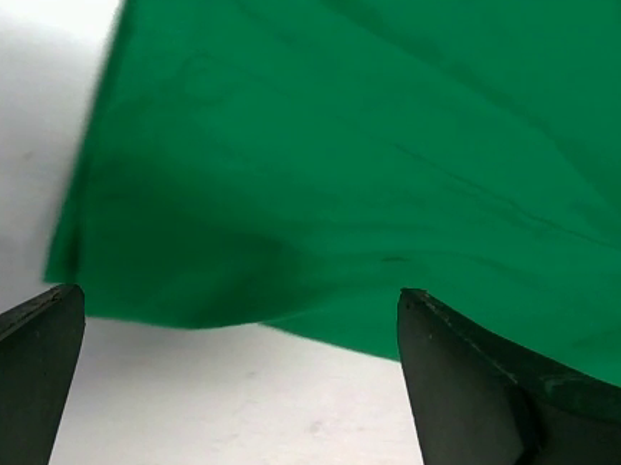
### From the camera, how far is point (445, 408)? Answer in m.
0.112

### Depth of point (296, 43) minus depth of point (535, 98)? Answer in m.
-0.049

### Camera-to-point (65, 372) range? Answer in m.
0.133

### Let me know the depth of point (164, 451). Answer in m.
0.232

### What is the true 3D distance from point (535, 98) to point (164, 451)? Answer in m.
0.214

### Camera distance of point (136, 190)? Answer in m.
0.187

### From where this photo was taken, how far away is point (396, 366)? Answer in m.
0.268

